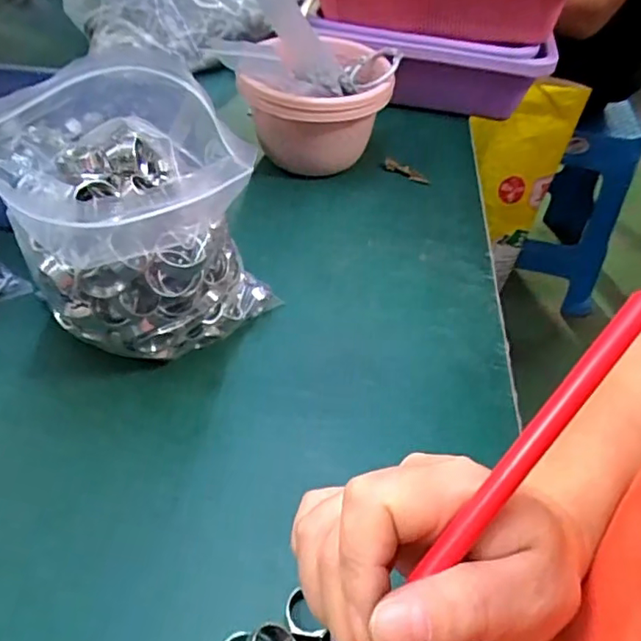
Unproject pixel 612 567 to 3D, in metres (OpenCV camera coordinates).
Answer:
(0.111, 0.094, 0.224)

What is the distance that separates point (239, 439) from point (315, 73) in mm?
336

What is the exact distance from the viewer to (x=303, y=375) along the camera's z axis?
414 millimetres

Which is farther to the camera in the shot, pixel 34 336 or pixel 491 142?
pixel 491 142

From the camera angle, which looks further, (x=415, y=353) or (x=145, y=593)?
(x=415, y=353)

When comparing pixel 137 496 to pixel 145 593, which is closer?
pixel 145 593

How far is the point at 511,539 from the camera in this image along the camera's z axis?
7.60 inches

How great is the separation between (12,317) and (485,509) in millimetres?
381

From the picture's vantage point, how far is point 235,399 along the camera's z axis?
39.7 cm

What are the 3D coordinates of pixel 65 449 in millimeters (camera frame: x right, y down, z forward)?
(-157, 79, 363)

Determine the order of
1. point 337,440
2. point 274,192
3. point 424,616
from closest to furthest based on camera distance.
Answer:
point 424,616 < point 337,440 < point 274,192

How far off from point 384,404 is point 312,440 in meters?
0.058

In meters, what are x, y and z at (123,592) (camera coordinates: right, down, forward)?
(-0.102, 0.140, 0.308)

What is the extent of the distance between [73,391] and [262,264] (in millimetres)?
170

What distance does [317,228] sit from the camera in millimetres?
516

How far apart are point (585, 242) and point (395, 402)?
1047mm

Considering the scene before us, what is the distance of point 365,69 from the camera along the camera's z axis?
546mm

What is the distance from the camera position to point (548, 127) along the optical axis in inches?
35.81

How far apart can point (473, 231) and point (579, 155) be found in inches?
28.17

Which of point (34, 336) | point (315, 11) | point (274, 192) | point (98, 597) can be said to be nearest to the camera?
point (98, 597)

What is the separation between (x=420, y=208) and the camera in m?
0.554

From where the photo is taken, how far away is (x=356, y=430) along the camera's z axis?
38.9cm

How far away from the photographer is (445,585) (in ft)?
0.573
